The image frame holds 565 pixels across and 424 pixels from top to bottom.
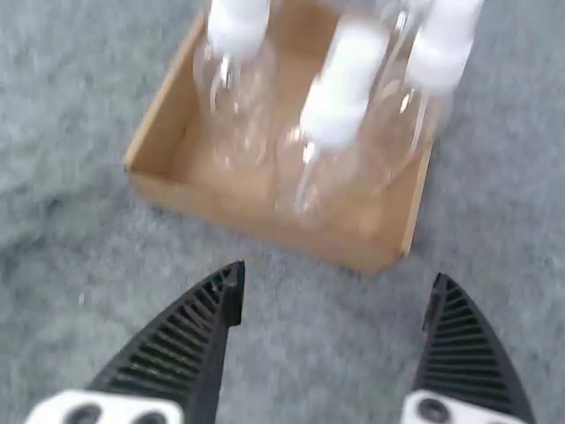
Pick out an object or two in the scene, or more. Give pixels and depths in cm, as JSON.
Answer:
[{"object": "box wall", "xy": [257, 211], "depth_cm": 24.1}]

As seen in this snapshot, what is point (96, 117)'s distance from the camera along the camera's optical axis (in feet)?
0.92

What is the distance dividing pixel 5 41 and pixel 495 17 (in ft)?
1.38

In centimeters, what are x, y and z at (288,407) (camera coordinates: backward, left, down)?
(-23.1, 0.1, 11.3)

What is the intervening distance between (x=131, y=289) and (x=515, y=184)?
280mm

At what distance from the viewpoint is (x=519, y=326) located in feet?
0.87

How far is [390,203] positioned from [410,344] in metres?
0.09

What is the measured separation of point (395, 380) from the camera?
0.24 meters

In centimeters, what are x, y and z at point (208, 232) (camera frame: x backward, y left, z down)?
(-26.5, 5.4, 1.3)

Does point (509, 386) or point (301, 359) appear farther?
point (301, 359)

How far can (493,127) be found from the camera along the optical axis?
12.61 inches

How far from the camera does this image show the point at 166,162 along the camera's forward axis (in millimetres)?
278

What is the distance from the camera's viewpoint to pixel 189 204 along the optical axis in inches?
10.07

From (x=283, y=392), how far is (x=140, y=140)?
17.3 centimetres

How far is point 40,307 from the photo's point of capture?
23.3cm

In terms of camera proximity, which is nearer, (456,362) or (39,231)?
(456,362)

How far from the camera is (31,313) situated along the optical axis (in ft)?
0.76
